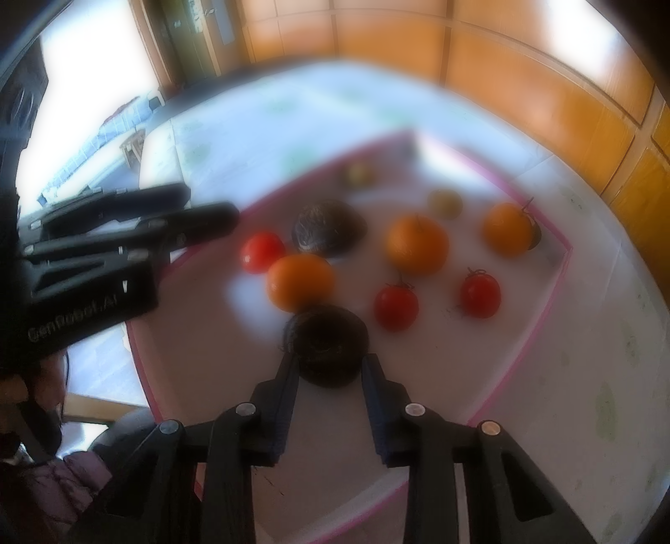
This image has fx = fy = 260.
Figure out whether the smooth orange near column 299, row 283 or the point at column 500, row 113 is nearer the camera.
The smooth orange near column 299, row 283.

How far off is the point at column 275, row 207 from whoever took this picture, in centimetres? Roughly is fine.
About 18 cm.

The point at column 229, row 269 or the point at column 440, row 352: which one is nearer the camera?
The point at column 440, row 352.

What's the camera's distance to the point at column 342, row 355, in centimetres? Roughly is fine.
About 12 cm.

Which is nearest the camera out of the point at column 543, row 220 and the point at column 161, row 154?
The point at column 543, row 220.

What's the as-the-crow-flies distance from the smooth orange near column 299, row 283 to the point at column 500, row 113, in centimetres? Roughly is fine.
About 48 cm.

